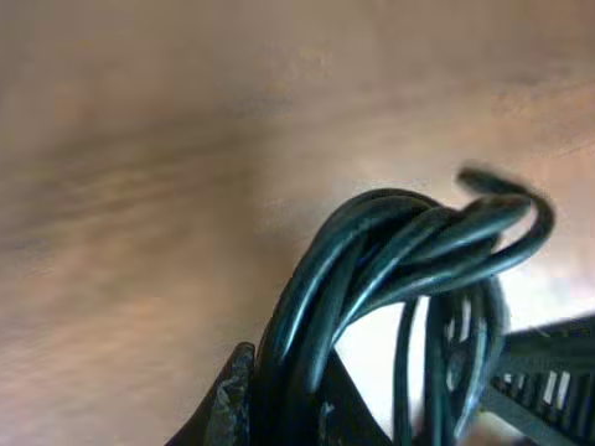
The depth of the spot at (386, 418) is 32.0 cm.
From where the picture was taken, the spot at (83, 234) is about 24.5 cm away.
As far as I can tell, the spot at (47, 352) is 23.7 cm from the camera.
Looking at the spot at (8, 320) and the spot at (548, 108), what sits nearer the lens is the spot at (8, 320).
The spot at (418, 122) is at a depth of 33.7 cm.
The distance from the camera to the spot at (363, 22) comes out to 32.0 cm.
